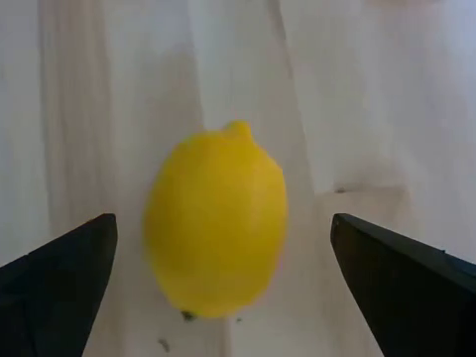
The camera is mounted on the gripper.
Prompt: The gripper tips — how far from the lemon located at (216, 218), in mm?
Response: 14

